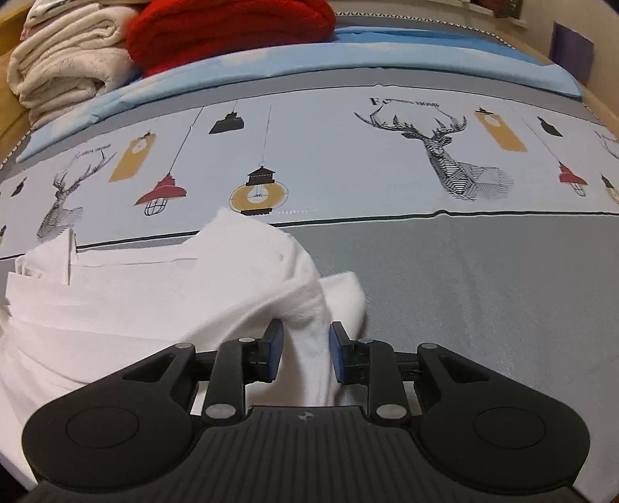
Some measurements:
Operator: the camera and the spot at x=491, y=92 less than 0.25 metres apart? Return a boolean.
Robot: False
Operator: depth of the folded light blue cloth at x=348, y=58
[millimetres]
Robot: 507 millimetres
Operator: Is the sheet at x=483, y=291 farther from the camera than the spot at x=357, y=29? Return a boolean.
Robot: False
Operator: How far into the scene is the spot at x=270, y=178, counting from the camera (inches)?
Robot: 12.8 inches
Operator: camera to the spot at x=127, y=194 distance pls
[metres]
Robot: 0.346 metres
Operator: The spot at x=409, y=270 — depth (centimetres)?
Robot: 24.2 centimetres
